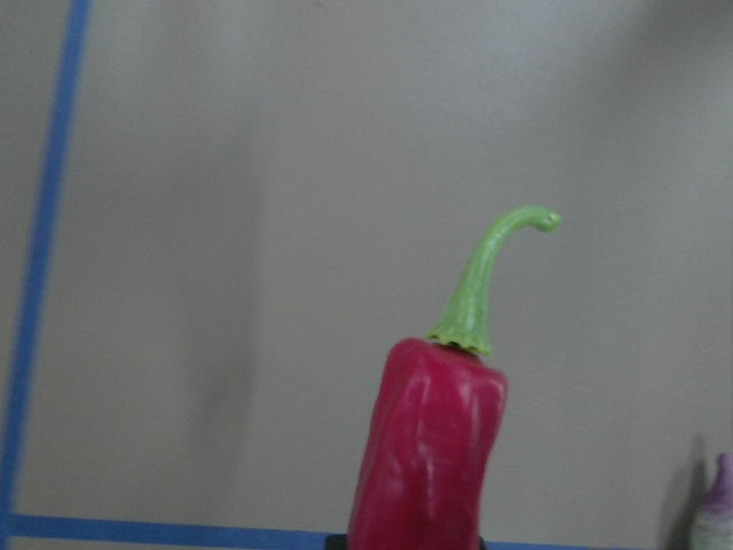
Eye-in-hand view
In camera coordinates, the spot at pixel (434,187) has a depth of 29.9 cm.
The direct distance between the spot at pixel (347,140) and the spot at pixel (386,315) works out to 9.9 cm.
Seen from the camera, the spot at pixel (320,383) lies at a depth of 27.6 cm.
